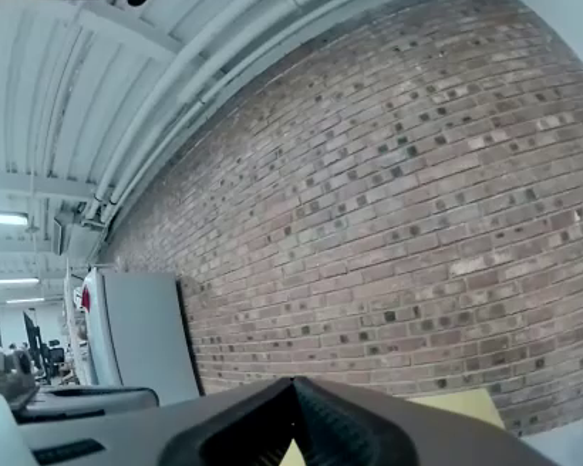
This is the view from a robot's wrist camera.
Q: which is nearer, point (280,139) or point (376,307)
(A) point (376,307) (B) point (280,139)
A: A
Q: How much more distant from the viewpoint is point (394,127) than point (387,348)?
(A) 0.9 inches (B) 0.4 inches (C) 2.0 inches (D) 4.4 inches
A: D
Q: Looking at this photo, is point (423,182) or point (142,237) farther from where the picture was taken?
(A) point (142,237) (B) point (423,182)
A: A
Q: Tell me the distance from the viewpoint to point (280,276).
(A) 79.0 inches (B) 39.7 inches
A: B
